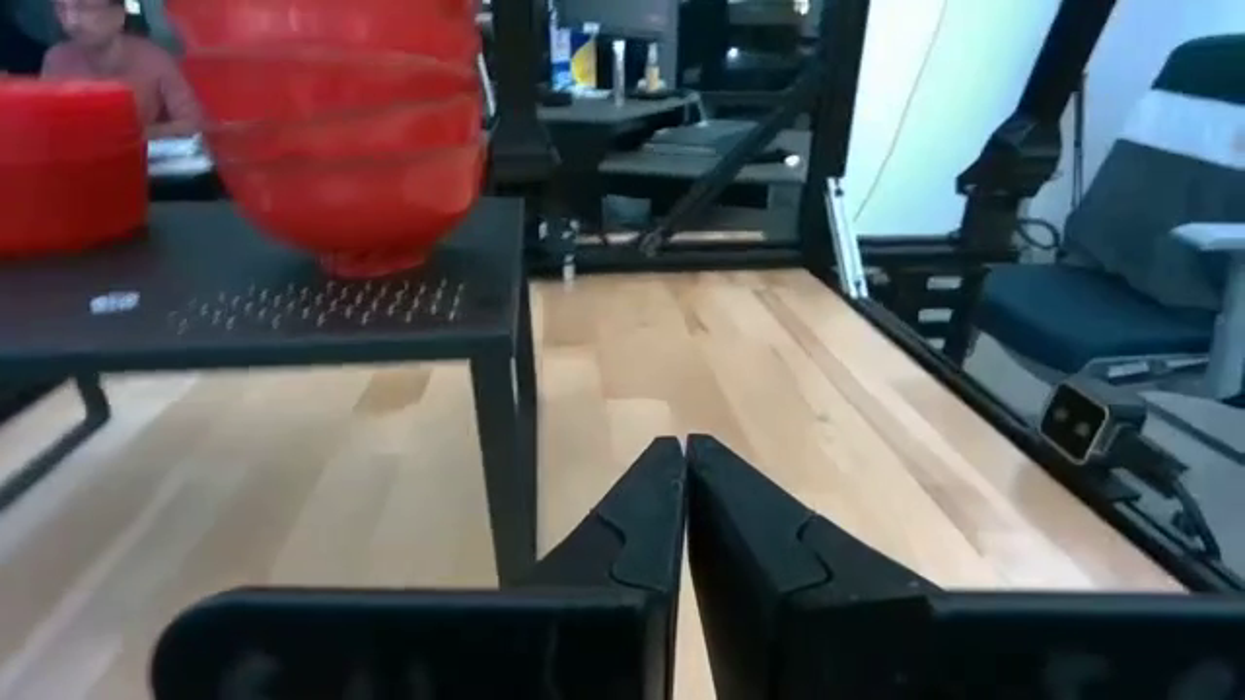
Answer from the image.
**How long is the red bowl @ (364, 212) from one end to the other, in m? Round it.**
About 0.09 m.

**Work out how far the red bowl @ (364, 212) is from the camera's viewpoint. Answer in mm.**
Depth: 250 mm.

